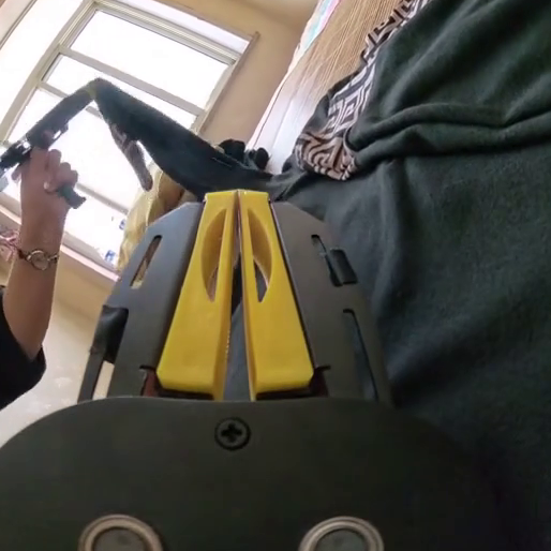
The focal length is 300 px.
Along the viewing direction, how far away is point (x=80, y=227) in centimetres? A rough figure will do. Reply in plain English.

Close to 200 cm.

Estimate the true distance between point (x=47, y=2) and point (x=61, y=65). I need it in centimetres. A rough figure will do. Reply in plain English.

I get 77 cm.

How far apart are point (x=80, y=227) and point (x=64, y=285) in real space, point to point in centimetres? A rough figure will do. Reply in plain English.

Best guess: 47 cm.

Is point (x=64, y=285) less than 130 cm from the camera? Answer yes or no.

No

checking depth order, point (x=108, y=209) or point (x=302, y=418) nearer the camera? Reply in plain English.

That would be point (x=302, y=418).

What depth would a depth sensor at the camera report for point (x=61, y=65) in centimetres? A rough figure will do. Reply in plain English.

Around 164 cm.

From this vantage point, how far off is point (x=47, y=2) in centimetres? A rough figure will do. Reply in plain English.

Its depth is about 140 cm.

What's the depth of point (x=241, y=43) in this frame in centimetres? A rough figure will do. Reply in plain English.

Maybe 174 cm.

